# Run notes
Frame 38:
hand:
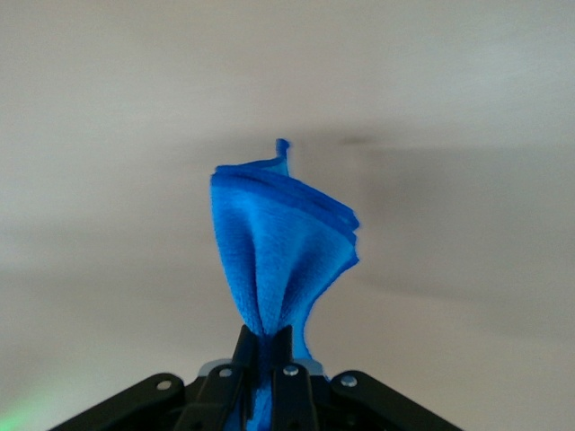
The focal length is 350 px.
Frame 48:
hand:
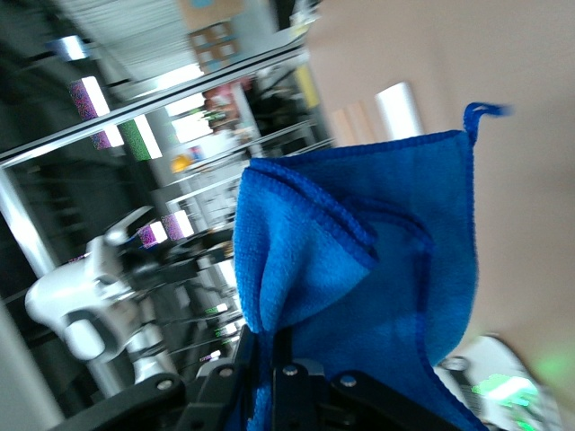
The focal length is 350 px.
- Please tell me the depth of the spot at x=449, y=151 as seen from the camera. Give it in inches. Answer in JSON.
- {"result_in": 6.7}
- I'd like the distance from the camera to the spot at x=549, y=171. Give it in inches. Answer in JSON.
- {"result_in": 18.7}
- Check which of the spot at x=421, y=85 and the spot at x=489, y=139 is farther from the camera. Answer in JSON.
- {"result": "spot at x=421, y=85"}
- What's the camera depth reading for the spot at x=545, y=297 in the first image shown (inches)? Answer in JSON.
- {"result_in": 11.9}
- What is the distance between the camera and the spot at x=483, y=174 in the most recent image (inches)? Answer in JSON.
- {"result_in": 23.5}
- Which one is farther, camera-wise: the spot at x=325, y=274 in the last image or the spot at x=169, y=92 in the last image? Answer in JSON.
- {"result": "spot at x=169, y=92 in the last image"}
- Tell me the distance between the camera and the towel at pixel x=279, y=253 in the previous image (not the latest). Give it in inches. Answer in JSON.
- {"result_in": 5.7}
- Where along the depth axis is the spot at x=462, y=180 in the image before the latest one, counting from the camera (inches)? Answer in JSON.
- {"result_in": 11.8}
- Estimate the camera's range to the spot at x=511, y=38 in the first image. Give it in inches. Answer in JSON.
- {"result_in": 10.3}
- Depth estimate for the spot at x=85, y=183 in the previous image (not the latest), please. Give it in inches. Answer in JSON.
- {"result_in": 17.4}
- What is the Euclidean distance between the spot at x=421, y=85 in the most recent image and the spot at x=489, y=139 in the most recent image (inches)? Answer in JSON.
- {"result_in": 7.4}
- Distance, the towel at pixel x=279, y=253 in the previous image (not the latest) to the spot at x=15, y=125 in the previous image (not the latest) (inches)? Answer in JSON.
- {"result_in": 19.5}
